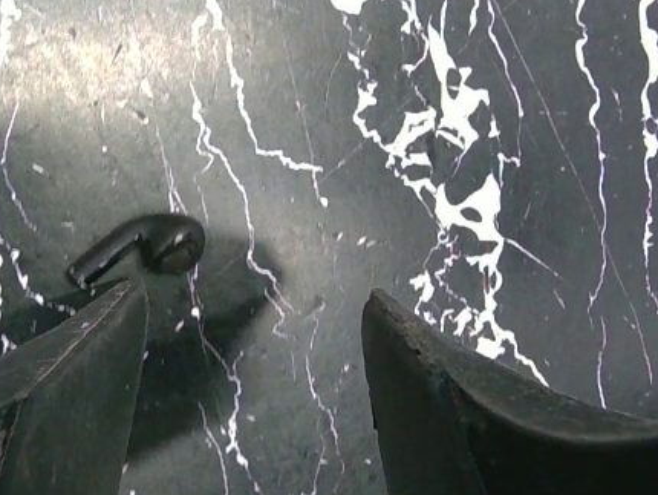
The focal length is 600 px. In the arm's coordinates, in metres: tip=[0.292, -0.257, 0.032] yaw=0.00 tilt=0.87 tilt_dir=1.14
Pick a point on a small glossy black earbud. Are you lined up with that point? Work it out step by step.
Small glossy black earbud: pixel (169, 239)
Going straight down, the gripper lands at: (228, 285)
Gap right in the picture ≈ -0.018 m
Gap up in the picture ≈ 0.014 m
Picture right, in the arm's axes = (cos(yaw), sin(yaw)) = (cos(0.00), sin(0.00)) = (1.000, 0.000)
Picture up, in the arm's axes = (-sin(yaw), cos(yaw)) = (0.000, 1.000)
Move = gap right * picture right + gap up * picture up = -0.018 * (1.000, 0.000) + 0.014 * (0.000, 1.000) = (-0.018, 0.014) m
Goal = tip + move = (0.292, -0.257) + (-0.018, 0.014) = (0.274, -0.243) m
Distance to move = sqrt((-0.018)^2 + 0.014^2) = 0.023 m
Lined up (within 0.02 m)? 0.023 >= 0.02, so no
